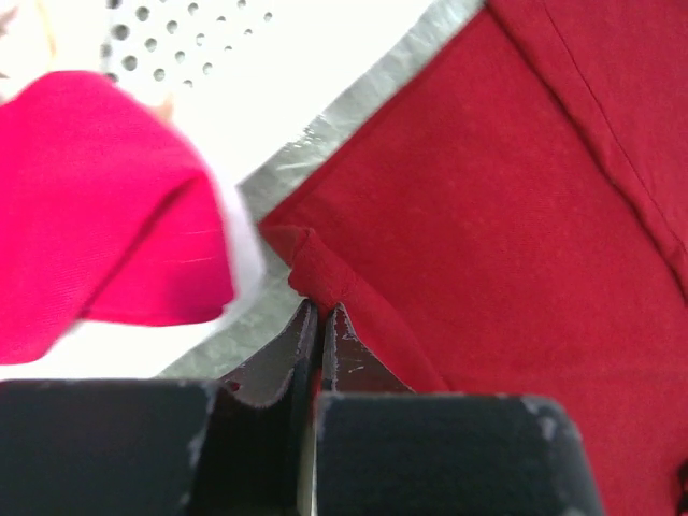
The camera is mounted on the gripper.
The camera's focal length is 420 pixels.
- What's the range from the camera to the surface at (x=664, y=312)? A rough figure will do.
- 0.29 metres.
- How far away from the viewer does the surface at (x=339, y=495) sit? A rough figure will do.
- 0.03 metres.
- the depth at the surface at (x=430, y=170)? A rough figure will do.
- 0.23 metres.
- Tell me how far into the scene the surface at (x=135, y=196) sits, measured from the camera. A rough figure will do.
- 0.10 metres.
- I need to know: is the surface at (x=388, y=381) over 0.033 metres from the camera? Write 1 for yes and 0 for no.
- 1
